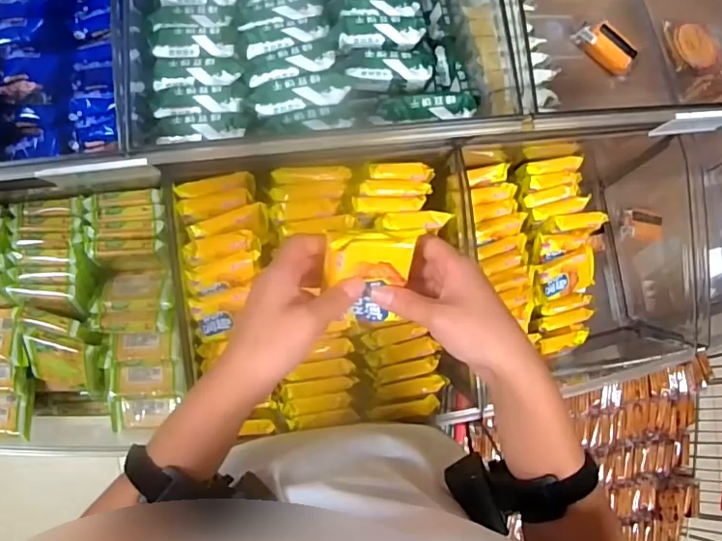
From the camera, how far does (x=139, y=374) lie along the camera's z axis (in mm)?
595

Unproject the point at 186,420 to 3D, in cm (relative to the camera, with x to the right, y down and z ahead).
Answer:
(-10.4, 9.4, 34.3)

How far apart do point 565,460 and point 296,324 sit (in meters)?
0.202

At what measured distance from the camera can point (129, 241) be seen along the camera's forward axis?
1.903 feet

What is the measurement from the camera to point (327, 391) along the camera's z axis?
0.614 metres

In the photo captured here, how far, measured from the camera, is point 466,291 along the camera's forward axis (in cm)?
38.8

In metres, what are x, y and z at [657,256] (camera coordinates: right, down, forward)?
(0.459, -0.006, 0.841)

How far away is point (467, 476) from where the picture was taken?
0.416 metres

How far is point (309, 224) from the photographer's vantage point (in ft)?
1.903

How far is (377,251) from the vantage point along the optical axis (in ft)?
1.299

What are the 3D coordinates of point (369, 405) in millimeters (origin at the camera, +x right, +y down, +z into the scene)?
(10, 143, 616)

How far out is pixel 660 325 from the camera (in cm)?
81.0

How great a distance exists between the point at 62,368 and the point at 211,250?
224mm

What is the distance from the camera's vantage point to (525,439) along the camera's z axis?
38.2cm

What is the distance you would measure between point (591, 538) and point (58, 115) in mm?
534
